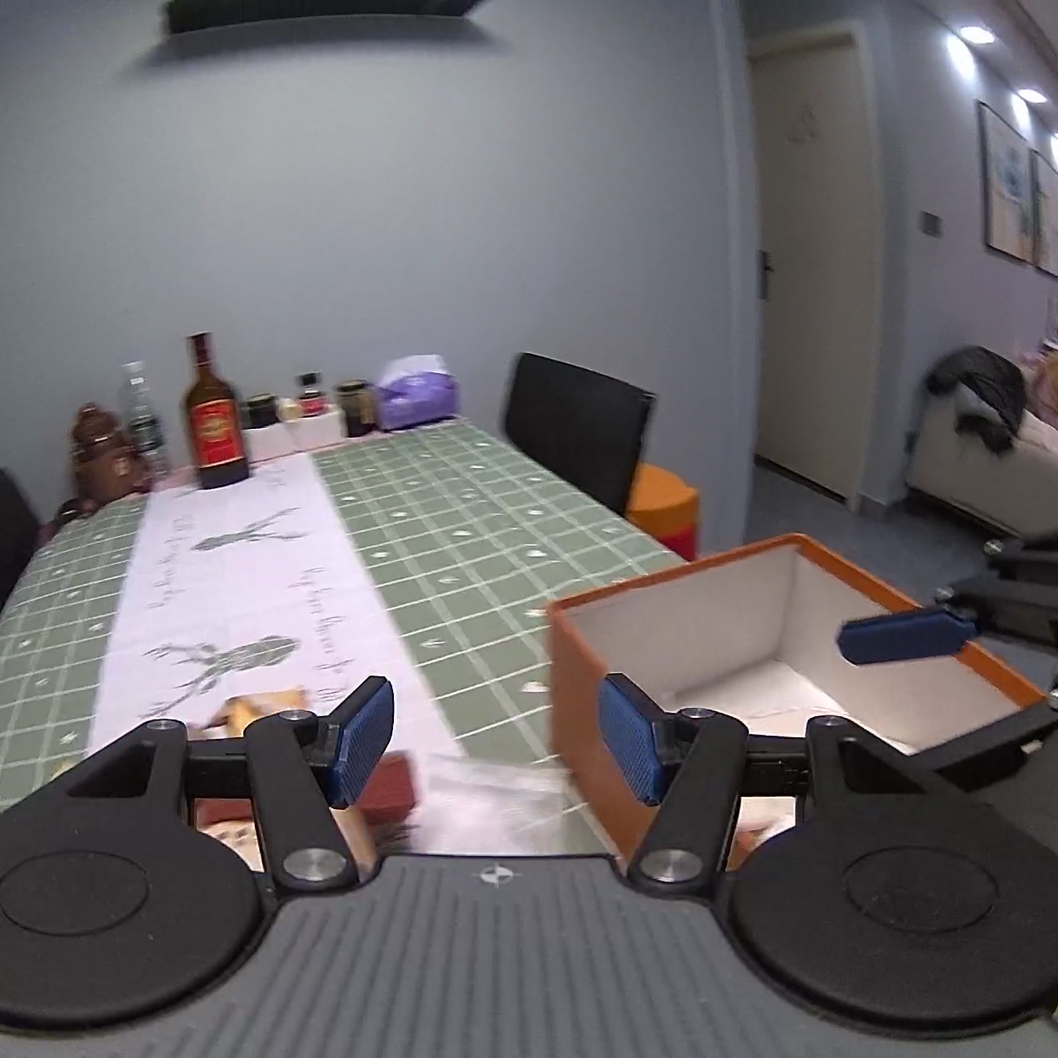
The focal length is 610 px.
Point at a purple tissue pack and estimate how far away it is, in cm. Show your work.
Location: (416, 395)
Opposite edges: (374, 400), (456, 381)
Size in the image = sqrt((456 - 374)^2 + (400 - 381)^2) = 84 px
Actual size: about 15.9 cm
Distance = focal length * actual size / size in the image = 610 * 15.9 / 84 = 115.5 cm
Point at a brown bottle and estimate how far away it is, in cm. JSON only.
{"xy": [216, 424], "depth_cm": 89.9}
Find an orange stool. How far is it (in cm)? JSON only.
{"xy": [668, 505], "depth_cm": 116.4}
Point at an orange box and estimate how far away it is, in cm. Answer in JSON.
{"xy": [579, 676], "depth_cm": 33.8}
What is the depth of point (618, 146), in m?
1.150
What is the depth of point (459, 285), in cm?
115.1
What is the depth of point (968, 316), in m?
2.031
